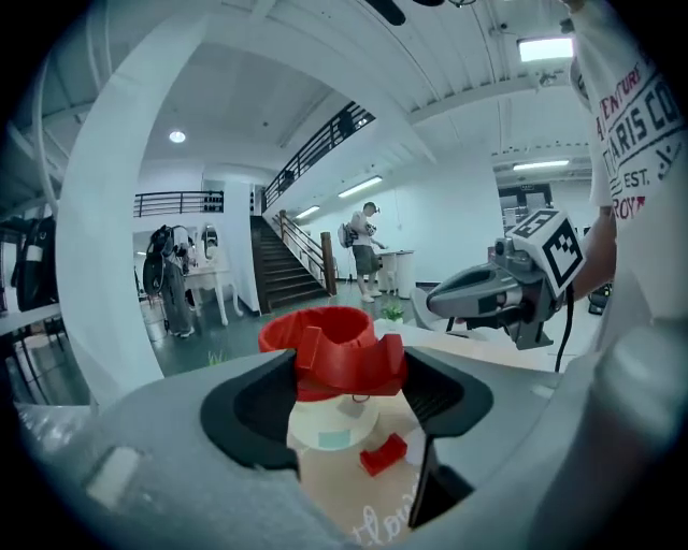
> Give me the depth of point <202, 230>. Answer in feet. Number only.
7.1
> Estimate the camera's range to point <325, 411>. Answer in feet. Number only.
0.5
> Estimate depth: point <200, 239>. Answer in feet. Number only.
7.1
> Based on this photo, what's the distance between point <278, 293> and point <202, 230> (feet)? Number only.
5.8
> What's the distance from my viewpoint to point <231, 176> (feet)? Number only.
16.9
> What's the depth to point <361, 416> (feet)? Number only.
0.6
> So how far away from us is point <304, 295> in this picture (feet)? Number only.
9.9
